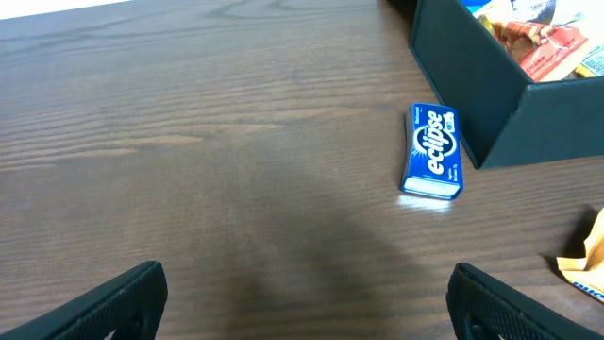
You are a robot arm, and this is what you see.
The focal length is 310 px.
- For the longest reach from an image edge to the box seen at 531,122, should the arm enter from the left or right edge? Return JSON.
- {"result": "left"}
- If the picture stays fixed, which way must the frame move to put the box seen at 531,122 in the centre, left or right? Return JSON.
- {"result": "right"}
